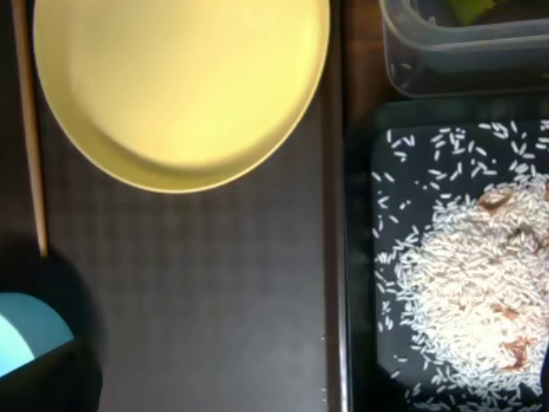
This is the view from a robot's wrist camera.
how far left or right do the fingers have to go to be in line with the black tray at (192,278)
Report lengths in mm. Format: JSON Use signs: + is left.
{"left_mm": 79}
how far left or right do the fingers have to go to be in line with the round yellow plate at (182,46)
Report lengths in mm. Format: JSON Use signs: + is left.
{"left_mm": 81}
Please estimate how far the round yellow plate lies ahead of the gripper tips along its pointing axis. Report lengths in mm. Format: JSON
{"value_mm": 220}
